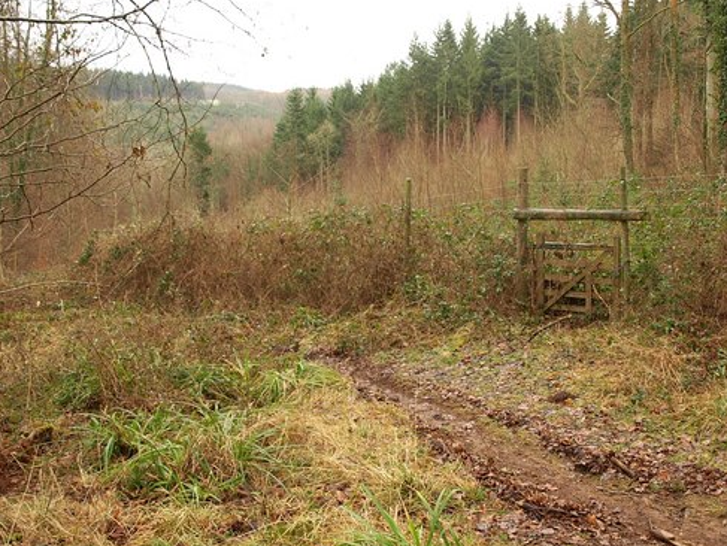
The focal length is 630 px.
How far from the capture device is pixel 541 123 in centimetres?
2566

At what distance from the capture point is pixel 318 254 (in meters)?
12.7

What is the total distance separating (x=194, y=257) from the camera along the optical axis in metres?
13.9

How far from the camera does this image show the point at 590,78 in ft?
82.3

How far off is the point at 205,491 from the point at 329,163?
3146 cm

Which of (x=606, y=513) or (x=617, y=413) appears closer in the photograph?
(x=606, y=513)

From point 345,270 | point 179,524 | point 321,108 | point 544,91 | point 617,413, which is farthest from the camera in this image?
point 321,108

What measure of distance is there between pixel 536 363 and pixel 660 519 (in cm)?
358

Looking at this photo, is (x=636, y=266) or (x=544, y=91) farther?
(x=544, y=91)

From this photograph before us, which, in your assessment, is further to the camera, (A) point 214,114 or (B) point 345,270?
(B) point 345,270

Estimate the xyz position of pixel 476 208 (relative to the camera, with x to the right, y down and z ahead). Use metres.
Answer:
(2.09, -1.19, 11.49)

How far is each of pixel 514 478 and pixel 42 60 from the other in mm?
4626

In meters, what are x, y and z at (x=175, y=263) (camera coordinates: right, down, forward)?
(-4.07, -0.20, 13.99)

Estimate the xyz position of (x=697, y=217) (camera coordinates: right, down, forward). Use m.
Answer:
(4.30, -0.72, 7.87)

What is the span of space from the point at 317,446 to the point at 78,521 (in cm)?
180

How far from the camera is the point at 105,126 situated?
4559 millimetres

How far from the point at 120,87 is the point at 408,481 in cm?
356

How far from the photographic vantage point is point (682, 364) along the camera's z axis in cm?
646

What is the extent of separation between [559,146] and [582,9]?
16.2 meters

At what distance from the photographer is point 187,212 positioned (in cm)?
1548

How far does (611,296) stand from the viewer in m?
8.41

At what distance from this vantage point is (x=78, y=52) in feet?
14.5

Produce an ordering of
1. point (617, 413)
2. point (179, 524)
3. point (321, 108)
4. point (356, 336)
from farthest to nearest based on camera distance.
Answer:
point (321, 108)
point (356, 336)
point (617, 413)
point (179, 524)
